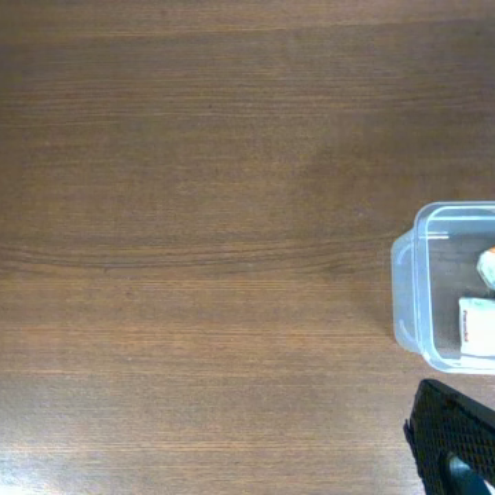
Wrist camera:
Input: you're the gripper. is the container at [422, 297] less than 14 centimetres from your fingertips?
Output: No.
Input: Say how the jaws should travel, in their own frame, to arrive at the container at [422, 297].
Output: Right: 17.4 centimetres, down: 11.5 centimetres and forward: 22.5 centimetres.
